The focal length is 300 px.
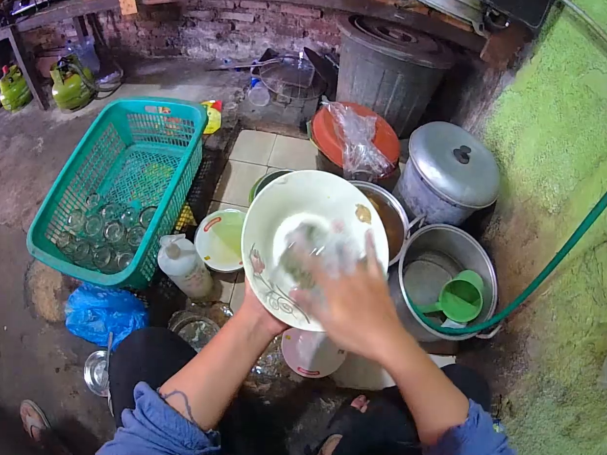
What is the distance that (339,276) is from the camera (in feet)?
1.176

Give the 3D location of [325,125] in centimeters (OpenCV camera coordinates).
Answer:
(7.4, -32.9, 94.1)

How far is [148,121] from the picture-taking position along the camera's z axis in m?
0.949

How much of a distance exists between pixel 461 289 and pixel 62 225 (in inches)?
50.34

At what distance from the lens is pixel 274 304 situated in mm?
335

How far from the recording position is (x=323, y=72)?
1.421 meters

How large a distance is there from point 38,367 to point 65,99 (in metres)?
1.286

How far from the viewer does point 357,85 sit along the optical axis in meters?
1.077

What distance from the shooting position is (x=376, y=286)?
1.152 feet

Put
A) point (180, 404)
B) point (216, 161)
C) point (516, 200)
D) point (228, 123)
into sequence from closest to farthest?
1. point (180, 404)
2. point (516, 200)
3. point (216, 161)
4. point (228, 123)

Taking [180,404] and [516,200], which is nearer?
[180,404]

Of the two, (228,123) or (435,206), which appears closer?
(435,206)

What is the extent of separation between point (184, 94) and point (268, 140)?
470 mm

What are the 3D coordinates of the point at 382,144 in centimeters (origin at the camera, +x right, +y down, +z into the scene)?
(28.3, -29.5, 102.0)

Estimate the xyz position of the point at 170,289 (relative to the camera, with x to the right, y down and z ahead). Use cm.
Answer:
(-40.2, 18.7, 84.2)

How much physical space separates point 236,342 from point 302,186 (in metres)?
0.211

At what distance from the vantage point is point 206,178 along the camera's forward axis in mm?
1001

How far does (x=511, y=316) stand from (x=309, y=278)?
697 mm

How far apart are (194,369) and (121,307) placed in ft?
1.810

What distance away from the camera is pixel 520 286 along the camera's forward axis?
0.672m

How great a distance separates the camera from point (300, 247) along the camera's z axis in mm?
370

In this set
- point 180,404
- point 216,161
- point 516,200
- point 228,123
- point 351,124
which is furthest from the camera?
point 228,123

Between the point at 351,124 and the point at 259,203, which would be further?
the point at 351,124
